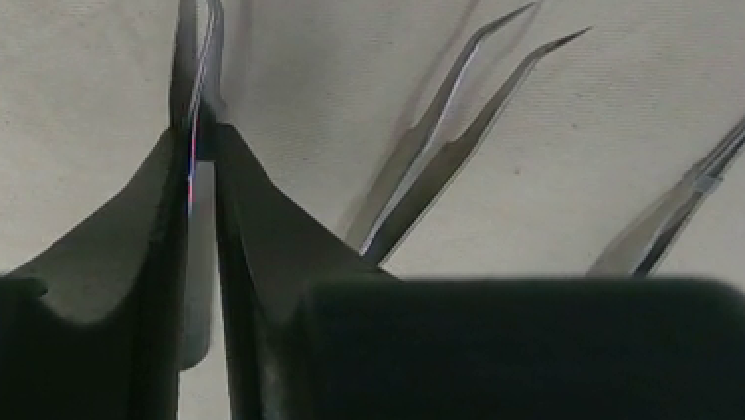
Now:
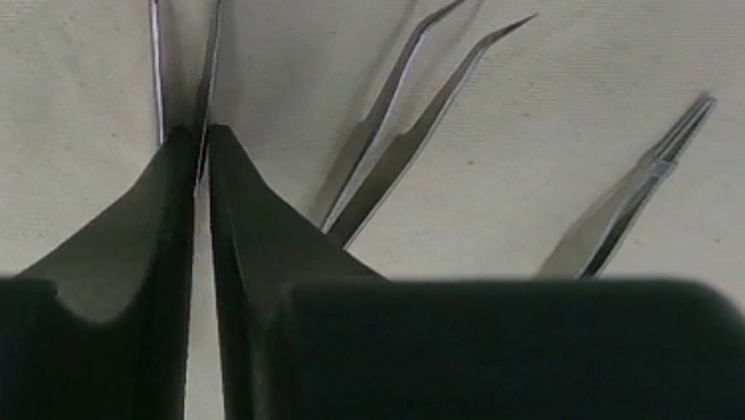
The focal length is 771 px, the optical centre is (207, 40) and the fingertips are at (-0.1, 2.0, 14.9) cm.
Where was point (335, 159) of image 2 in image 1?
[386, 164]
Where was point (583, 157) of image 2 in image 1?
[629, 170]
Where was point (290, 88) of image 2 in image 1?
[344, 94]
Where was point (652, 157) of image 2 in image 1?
[698, 173]
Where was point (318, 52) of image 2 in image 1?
[373, 60]
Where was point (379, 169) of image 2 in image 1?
[428, 174]
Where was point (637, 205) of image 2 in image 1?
[681, 219]
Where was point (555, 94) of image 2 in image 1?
[604, 106]
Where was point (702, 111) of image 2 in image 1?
out of view
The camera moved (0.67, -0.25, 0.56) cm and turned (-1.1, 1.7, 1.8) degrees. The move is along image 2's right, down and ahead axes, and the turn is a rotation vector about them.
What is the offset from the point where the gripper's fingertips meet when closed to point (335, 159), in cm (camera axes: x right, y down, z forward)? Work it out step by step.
In image 1: (386, 164)
Lens distortion: small
Corrected for the turn = (386, 164) rotated by (1.1, -1.7, -1.8) degrees = (365, 143)
Disparity in x = 365 - 335 = 30 px
Pixels from centre = 365 - 207 = 158 px
Depth = (focal length * move right - pixels from centre * move ahead) / disparity = (771 * 0.67 - 158 * 0.56) / 30 = (516.57 - 88.48) / 30 = 428.09 / 30 = 14.3 cm
Right of the camera = (x - centre x) * depth / focal length = (335 - 207) * 14.3 / 771 = 2.4 cm
Down from the camera = (y - centre y) * depth / focal length = (159 - 40) * 14.3 / 771 = 2.2 cm
Offset = (right, down, depth) - fingertips = (2.4, 2.2, 14.3) - (-0.1, 2.0, 14.9) = (2.5, 0.2, -0.6) cm
Between the fingers? maybe
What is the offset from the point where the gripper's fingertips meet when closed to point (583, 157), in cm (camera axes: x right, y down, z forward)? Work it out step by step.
In image 1: (629, 170)
Lens distortion: small
Corrected for the turn = (629, 170) rotated by (1.1, -1.7, -1.8) degrees = (602, 140)
Disparity in x = 602 - 583 = 19 px
Pixels from centre = 602 - 207 = 395 px
Depth = (focal length * move right - pixels from centre * move ahead) / disparity = (771 * 0.67 - 395 * 0.56) / 19 = (516.57 - 221.2) / 19 = 295.37 / 19 = 15.5 cm
Right of the camera = (x - centre x) * depth / focal length = (583 - 207) * 15.5 / 771 = 7.6 cm
Down from the camera = (y - centre y) * depth / focal length = (157 - 40) * 15.5 / 771 = 2.4 cm
Offset = (right, down, depth) - fingertips = (7.6, 2.4, 15.5) - (-0.1, 2.0, 14.9) = (7.7, 0.4, 0.6) cm
Between the fingers? no
